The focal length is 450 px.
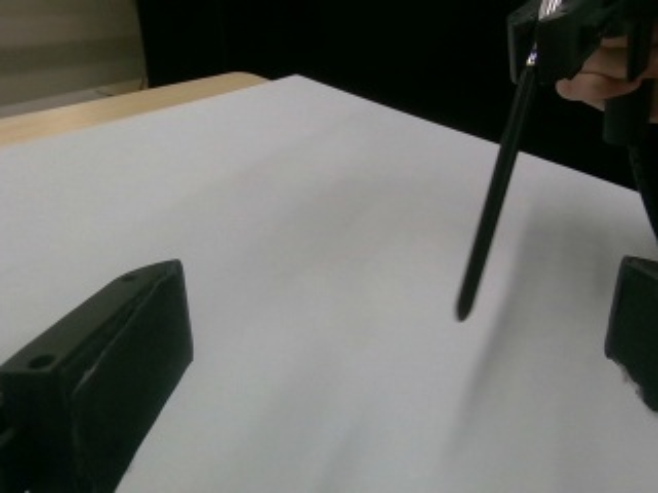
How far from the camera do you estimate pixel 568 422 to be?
22.2 centimetres

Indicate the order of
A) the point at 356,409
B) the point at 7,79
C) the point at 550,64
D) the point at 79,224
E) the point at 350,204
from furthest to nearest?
the point at 7,79 → the point at 350,204 → the point at 79,224 → the point at 356,409 → the point at 550,64

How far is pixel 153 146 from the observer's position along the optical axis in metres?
0.405

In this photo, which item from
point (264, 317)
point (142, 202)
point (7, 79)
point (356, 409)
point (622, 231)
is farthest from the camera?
point (7, 79)

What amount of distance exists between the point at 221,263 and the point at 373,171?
0.198 meters

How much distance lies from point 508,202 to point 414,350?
230mm

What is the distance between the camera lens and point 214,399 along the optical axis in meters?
0.209

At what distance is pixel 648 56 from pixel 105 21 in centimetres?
173.6

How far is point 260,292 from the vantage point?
0.890 feet

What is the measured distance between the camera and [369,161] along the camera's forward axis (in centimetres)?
44.4

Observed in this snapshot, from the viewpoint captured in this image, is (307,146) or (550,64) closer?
(550,64)

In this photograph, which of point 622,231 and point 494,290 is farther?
point 622,231

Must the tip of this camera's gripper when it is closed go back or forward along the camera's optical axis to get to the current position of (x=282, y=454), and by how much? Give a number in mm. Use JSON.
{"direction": "forward", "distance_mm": 79}

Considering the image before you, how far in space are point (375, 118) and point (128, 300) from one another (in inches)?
20.12

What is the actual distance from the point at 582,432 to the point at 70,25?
173.2 centimetres

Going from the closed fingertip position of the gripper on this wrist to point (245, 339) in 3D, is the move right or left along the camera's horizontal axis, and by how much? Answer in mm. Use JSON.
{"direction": "left", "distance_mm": 60}

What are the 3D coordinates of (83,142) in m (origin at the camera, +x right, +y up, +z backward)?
(-0.210, 0.089, -0.393)

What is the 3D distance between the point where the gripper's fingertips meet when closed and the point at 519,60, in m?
0.111

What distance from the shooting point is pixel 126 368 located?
6.8 cm

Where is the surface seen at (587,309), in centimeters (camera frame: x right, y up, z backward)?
(18.0, -4.4, -30.0)

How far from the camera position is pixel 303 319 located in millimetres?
258

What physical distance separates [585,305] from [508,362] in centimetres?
9.7

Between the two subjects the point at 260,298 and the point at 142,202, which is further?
the point at 142,202

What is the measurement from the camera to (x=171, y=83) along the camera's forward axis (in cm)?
136.5

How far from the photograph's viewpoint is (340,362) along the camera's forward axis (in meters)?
0.236

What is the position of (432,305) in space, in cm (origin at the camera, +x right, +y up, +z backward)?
(6.7, -3.8, -28.3)

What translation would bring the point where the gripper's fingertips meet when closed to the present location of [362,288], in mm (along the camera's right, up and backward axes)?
(6, -20, -175)
